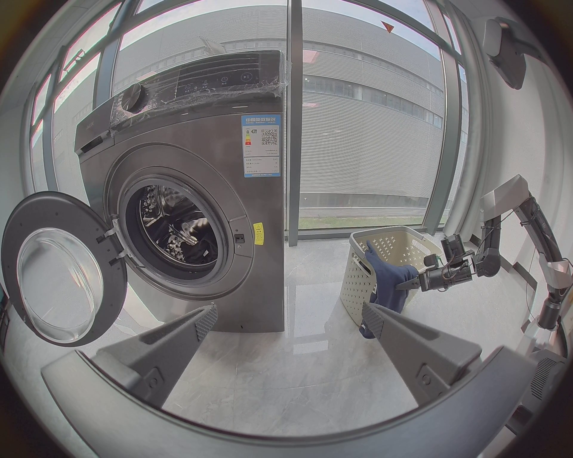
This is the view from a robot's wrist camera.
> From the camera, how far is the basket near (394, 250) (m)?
0.695 m.
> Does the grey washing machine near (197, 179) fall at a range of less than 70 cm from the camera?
Yes.
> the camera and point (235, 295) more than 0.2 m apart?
Yes.
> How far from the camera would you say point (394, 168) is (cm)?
107.8 cm.
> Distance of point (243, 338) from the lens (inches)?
21.2 in.
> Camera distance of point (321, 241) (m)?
1.191 m.
